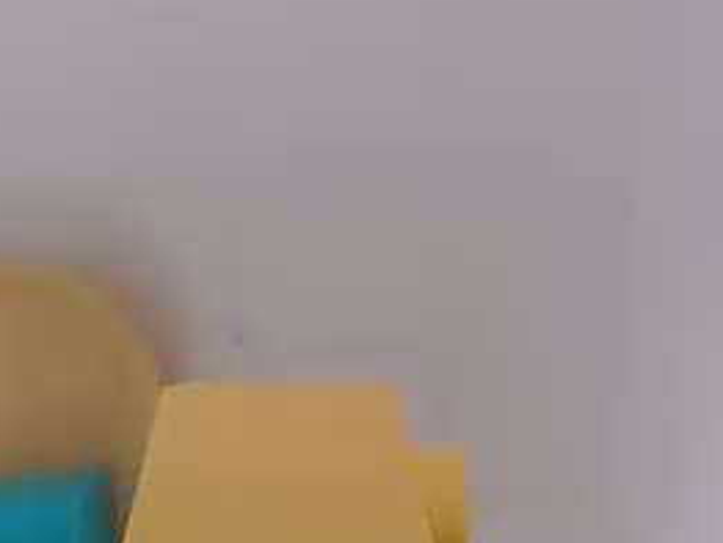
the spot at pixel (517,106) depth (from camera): 22.8cm
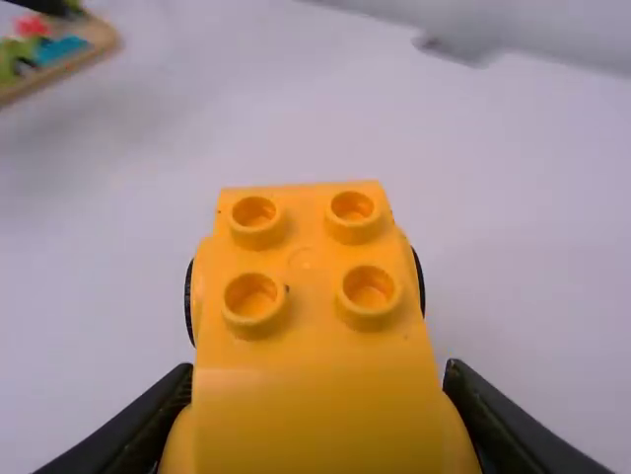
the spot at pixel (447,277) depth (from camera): 18.3cm
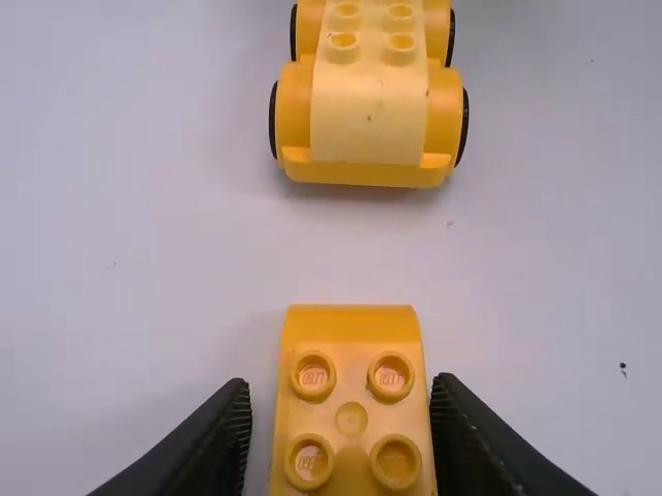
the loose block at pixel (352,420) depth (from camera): 8.0cm
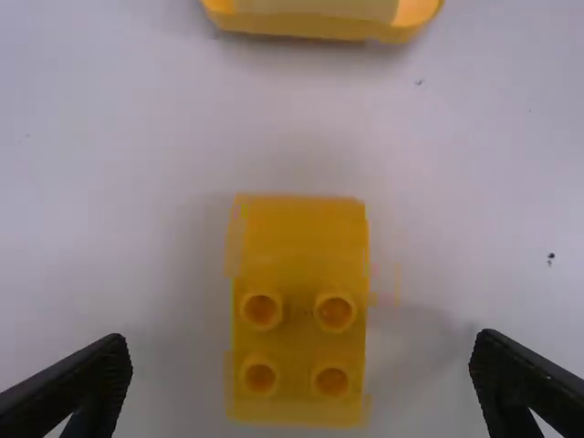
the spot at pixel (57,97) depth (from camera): 9.7cm
